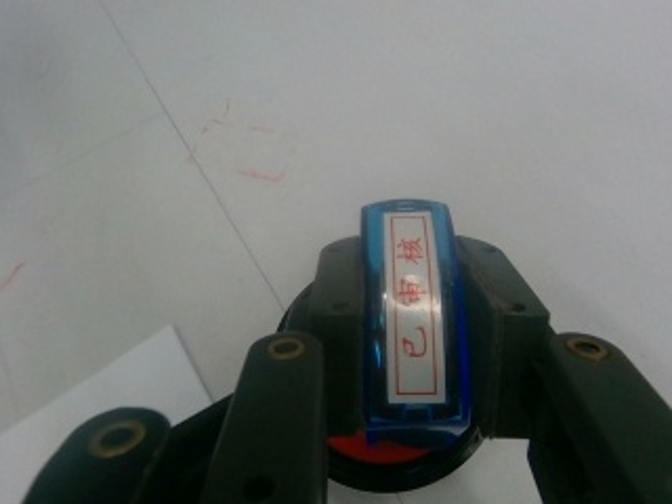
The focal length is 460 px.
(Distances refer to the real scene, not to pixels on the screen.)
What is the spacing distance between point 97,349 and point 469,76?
7.11 inches

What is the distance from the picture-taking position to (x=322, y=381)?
6.5 centimetres

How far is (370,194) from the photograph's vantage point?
0.175 m

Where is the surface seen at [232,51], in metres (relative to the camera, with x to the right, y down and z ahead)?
(-0.049, -0.095, 0.220)

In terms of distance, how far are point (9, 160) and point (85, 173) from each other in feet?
0.127

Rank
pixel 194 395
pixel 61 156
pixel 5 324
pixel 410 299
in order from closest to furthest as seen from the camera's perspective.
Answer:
pixel 410 299 → pixel 194 395 → pixel 5 324 → pixel 61 156

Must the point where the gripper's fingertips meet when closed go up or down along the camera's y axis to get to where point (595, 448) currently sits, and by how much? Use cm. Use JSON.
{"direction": "down", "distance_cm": 1.7}

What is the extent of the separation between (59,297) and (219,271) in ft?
0.199

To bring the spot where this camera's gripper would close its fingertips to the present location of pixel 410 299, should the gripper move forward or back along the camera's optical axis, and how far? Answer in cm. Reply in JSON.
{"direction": "back", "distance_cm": 2.4}

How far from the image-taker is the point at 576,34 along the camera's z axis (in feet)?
0.642

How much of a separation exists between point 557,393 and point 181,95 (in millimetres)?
202

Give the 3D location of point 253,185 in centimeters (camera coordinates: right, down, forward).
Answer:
(-3.3, -2.6, 18.4)

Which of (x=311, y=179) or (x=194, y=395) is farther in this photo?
(x=311, y=179)

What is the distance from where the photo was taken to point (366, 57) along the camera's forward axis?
0.207 m

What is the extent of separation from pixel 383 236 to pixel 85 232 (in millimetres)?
142

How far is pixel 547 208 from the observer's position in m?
0.161

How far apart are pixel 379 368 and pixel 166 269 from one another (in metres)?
0.114

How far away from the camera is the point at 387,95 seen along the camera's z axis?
195 millimetres

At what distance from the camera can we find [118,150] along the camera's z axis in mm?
203

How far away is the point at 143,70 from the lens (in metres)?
0.222

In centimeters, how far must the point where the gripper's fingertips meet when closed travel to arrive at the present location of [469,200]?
7.0

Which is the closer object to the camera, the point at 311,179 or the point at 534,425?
the point at 534,425

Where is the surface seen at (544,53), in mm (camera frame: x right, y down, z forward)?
(92, -87, 194)

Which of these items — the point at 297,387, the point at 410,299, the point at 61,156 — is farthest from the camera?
the point at 61,156

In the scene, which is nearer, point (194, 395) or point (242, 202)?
point (194, 395)

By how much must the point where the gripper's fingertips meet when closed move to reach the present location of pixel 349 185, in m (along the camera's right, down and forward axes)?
(-0.011, -0.032, 0.066)

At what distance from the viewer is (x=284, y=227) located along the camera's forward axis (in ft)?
0.571
